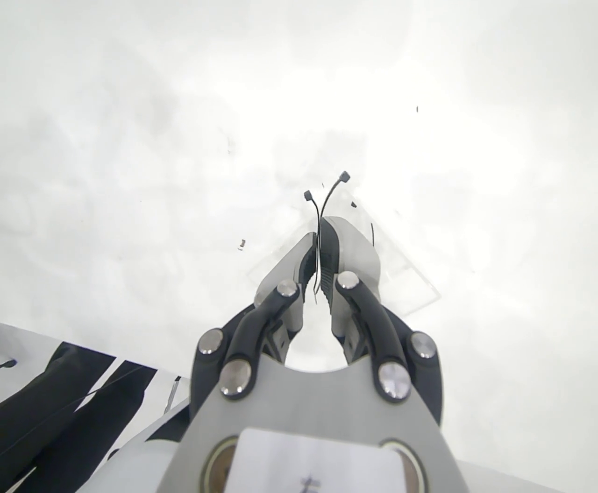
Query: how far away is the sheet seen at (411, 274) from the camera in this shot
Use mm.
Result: Roughly 169 mm from the viewpoint.
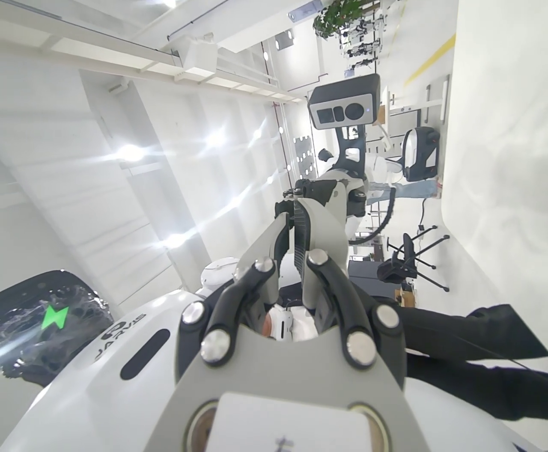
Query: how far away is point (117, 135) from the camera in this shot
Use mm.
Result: Roughly 3693 mm from the viewpoint.
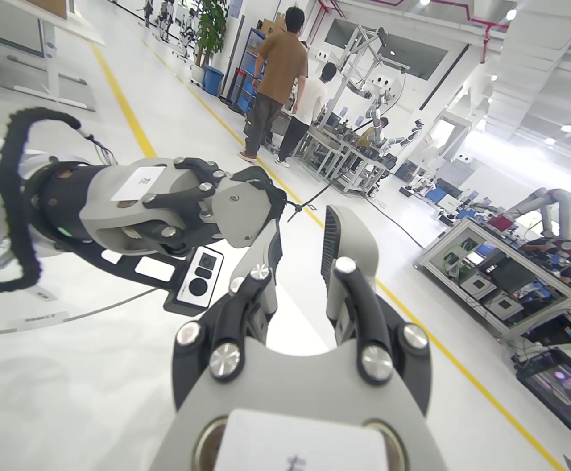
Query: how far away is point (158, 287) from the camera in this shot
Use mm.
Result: Roughly 195 mm from the viewpoint.
